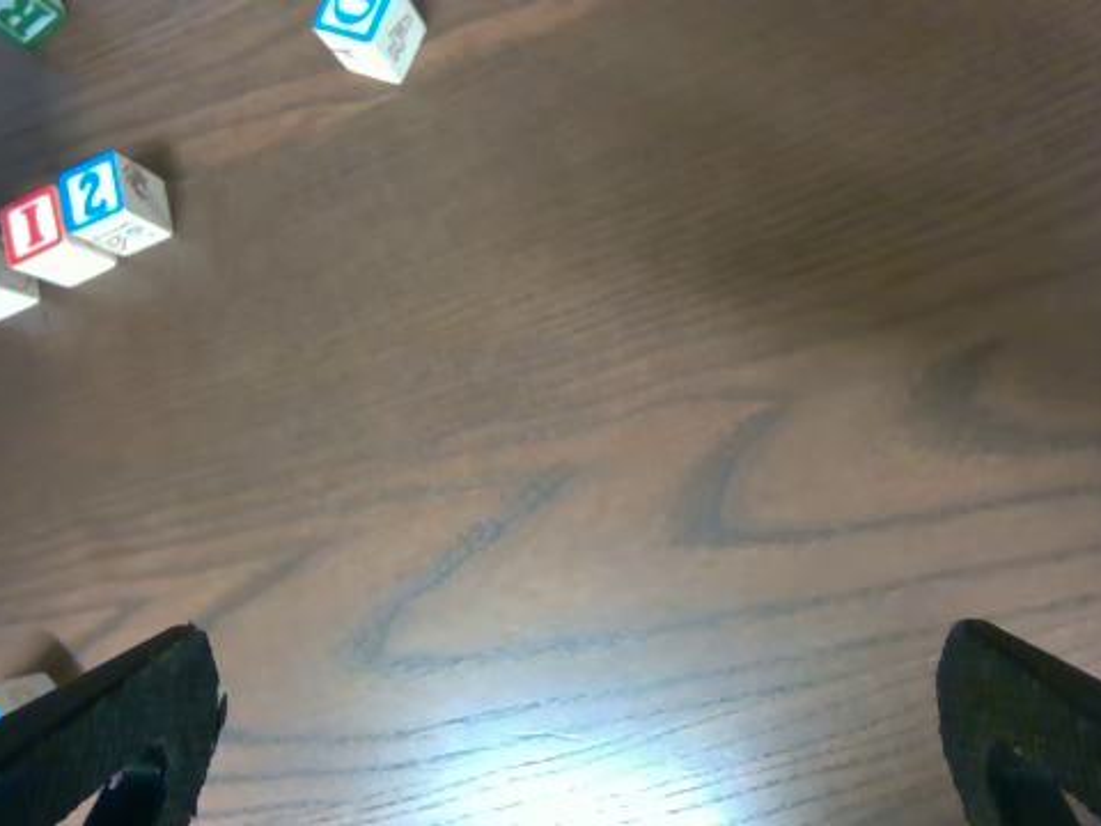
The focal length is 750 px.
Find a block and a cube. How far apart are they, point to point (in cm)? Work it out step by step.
Block: pixel (368, 42), depth: about 29.7 cm
Cube: pixel (118, 207), depth: about 30.8 cm
Gap across the image: about 12.5 cm
Depth gap = 30.8 - 29.7 = 1.1 cm
Straight-line distance = sqrt(gap across the image^2 + depth gap^2) = sqrt(12.5^2 + 1.1^2) = 12.5 cm
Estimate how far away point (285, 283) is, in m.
0.322
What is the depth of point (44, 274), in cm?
33.0
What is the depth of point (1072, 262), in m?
0.257
